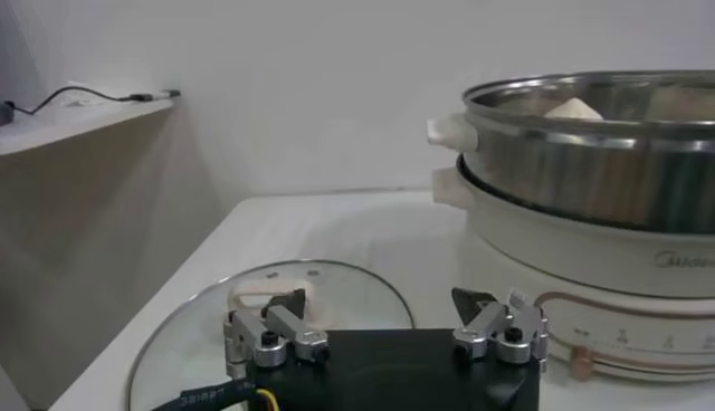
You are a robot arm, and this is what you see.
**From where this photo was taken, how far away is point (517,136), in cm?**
Its depth is about 28.2 cm.

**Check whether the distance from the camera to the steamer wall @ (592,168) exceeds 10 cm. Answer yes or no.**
Yes

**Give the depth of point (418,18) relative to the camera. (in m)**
Roughly 0.604 m from the viewpoint.

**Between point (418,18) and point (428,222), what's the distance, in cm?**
Close to 33.8 cm.

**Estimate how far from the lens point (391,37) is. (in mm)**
I'd say 619 mm.

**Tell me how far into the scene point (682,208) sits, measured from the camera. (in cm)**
It's about 23.2 cm away.

